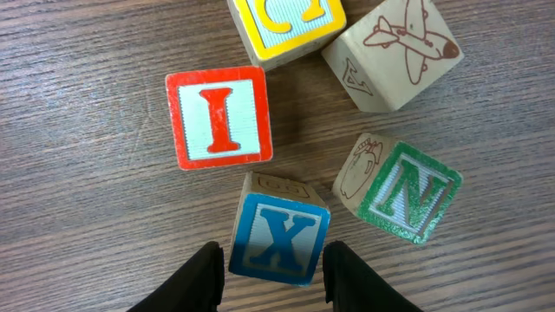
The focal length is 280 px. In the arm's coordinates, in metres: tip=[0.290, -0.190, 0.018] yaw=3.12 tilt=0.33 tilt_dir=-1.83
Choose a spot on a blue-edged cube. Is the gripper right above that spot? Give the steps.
Blue-edged cube: pixel (282, 221)
Where the gripper would land: (274, 256)
Error right in the picture ≈ 0.002 m
Error up in the picture ≈ 0.013 m
Picture right, in the arm's axes = (cos(yaw), sin(yaw)) = (cos(3.12), sin(3.12)) = (-1.000, 0.022)
Picture up, in the arm's axes = (-sin(yaw), cos(yaw)) = (-0.022, -1.000)
Move = error right * picture right + error up * picture up = 0.002 * (-1.000, 0.022) + 0.013 * (-0.022, -1.000) = (-0.002, -0.013) m
Goal = tip + move = (0.290, -0.190) + (-0.002, -0.013) = (0.288, -0.203) m
Distance to move = sqrt((-0.002)^2 + (-0.013)^2) = 0.013 m
Lined up (within 0.02 m)? 0.013 < 0.02, so yes
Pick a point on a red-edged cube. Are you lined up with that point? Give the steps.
Red-edged cube: pixel (217, 96)
Where the gripper would land: (274, 256)
Error right in the picture ≈ -0.018 m
Error up in the picture ≈ 0.053 m
Picture right, in the arm's axes = (cos(yaw), sin(yaw)) = (cos(3.12), sin(3.12)) = (-1.000, 0.022)
Picture up, in the arm's axes = (-sin(yaw), cos(yaw)) = (-0.022, -1.000)
Move = error right * picture right + error up * picture up = -0.018 * (-1.000, 0.022) + 0.053 * (-0.022, -1.000) = (0.017, -0.053) m
Goal = tip + move = (0.290, -0.190) + (0.017, -0.053) = (0.307, -0.243) m
Distance to move = sqrt(0.017^2 + (-0.053)^2) = 0.056 m
Lined up (within 0.02 m)? 0.056 >= 0.02, so no
